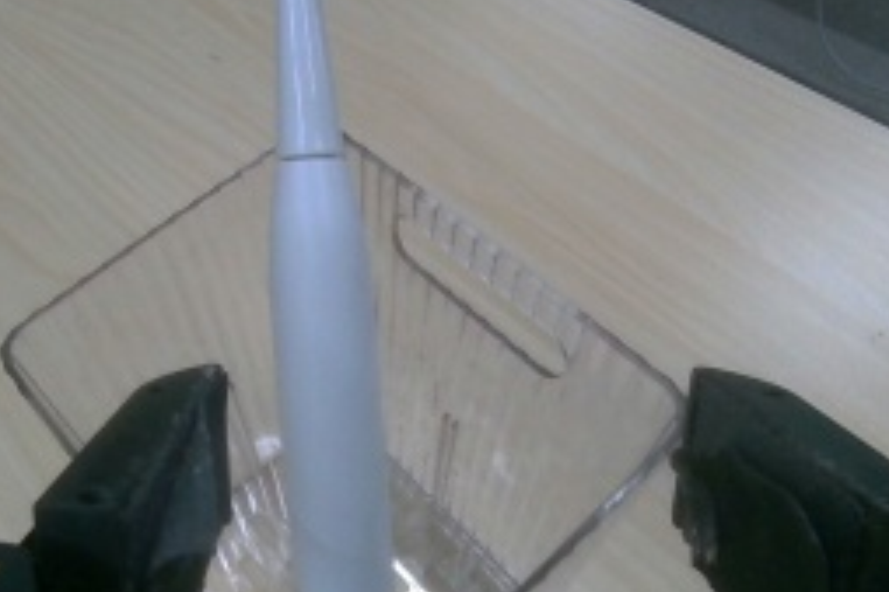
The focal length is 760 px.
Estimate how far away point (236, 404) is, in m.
0.224
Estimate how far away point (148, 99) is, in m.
0.375
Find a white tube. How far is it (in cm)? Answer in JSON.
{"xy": [320, 253], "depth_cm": 16.4}
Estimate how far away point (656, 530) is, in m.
0.244
